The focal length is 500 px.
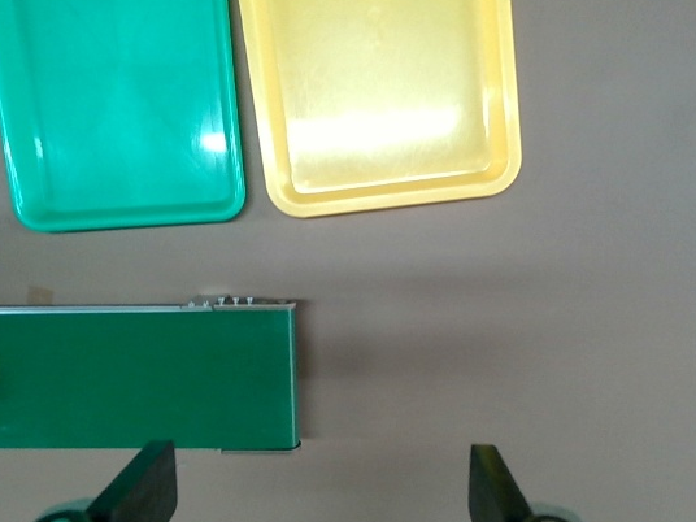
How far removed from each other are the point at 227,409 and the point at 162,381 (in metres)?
0.073

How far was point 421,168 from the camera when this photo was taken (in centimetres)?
54.4

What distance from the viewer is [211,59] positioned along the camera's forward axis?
53.7cm

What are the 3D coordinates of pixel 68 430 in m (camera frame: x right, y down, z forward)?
(-0.293, 0.178, 0.525)

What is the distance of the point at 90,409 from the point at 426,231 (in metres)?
0.402

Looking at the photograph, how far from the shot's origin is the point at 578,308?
555 mm

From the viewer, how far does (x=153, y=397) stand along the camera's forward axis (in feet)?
1.700

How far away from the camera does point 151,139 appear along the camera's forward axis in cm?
55.2

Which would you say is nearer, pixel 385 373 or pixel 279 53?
pixel 279 53

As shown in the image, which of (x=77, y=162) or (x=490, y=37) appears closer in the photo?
(x=490, y=37)

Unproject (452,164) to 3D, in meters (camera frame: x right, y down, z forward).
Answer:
(0.113, -0.104, 0.542)

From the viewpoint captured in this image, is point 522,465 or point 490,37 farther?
point 522,465

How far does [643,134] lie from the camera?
20.75 inches

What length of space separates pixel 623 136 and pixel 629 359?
24.8 cm

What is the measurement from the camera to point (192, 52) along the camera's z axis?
0.538 m

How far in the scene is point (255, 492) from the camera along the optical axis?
602 millimetres

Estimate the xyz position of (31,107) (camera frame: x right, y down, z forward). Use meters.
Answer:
(-0.343, -0.167, 0.553)

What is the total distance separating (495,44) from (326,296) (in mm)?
320

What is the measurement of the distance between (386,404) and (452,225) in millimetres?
219

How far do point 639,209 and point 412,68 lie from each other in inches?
11.41

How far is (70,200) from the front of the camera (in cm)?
56.6
